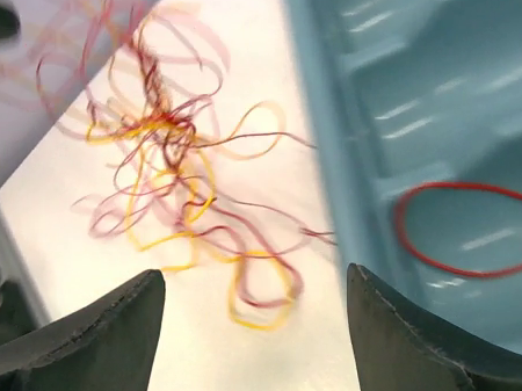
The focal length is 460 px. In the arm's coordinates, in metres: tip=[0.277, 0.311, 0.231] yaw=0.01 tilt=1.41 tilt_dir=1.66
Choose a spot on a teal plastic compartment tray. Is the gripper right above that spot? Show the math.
Teal plastic compartment tray: pixel (468, 58)
Spot straight below the gripper: (398, 377)
Offset right in the picture ≈ 0.093 m
Offset up in the picture ≈ 0.215 m
Picture right, in the arm's axes = (cos(yaw), sin(yaw)) = (cos(0.01), sin(0.01)) = (1.000, 0.010)
Picture up, in the arm's axes = (-sin(yaw), cos(yaw)) = (-0.010, 1.000)
Move = offset right · picture right + offset up · picture up = 0.093 · (1.000, 0.010) + 0.215 · (-0.010, 1.000) = (0.091, 0.216) m
Target = tip + move = (0.277, 0.311) + (0.091, 0.216) = (0.368, 0.527) m
Length of the move = √(0.091² + 0.216²) = 0.234 m
Lined up (within 0.02 m)? 0.234 ≥ 0.02, so no
